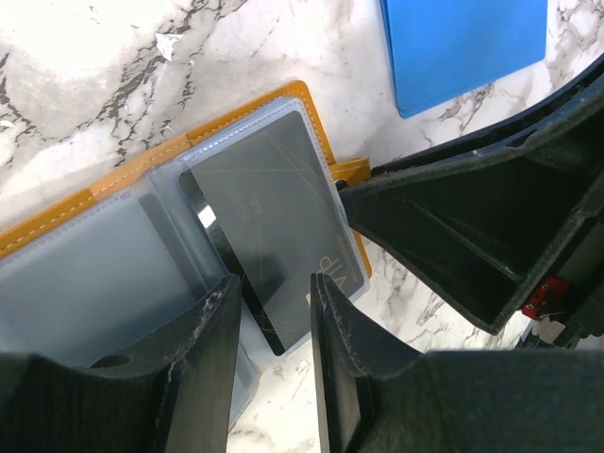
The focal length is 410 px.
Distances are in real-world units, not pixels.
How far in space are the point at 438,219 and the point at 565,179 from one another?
0.042 m

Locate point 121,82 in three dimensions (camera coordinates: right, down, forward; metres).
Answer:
(-0.060, -0.047, 0.134)

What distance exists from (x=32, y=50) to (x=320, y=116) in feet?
0.360

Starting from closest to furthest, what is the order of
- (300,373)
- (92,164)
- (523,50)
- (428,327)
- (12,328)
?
(12,328)
(92,164)
(300,373)
(428,327)
(523,50)

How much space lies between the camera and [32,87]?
119 mm

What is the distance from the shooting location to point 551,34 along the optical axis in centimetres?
30.4

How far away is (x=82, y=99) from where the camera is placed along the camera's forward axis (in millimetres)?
128

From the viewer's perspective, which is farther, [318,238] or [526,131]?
[318,238]

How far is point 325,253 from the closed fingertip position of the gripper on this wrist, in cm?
3.3

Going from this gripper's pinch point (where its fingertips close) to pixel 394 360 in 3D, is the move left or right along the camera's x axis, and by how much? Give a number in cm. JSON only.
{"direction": "right", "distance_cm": 2.5}

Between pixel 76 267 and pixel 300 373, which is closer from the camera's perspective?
pixel 76 267

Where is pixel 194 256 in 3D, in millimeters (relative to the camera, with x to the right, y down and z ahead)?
(-38, 10, 143)

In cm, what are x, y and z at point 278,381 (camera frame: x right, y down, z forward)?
(-1.1, 7.2, 18.8)

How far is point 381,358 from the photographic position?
0.244 ft

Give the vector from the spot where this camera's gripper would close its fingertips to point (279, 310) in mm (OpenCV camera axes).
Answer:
(0, 13, 16)

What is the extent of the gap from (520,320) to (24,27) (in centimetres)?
36.2

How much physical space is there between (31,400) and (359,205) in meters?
0.146

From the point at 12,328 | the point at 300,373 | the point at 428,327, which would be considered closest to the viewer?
the point at 12,328

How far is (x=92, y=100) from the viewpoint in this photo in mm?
129

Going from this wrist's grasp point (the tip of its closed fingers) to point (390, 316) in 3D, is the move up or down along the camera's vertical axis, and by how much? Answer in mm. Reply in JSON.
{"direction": "down", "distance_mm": 30}

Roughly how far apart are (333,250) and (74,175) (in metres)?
0.103

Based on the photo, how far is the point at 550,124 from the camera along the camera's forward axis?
11.2cm

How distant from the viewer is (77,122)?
0.127m

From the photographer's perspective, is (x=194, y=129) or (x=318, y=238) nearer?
(x=194, y=129)

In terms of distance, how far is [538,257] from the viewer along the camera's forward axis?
12.7cm

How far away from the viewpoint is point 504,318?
136 millimetres

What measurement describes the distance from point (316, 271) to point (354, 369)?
0.359 ft
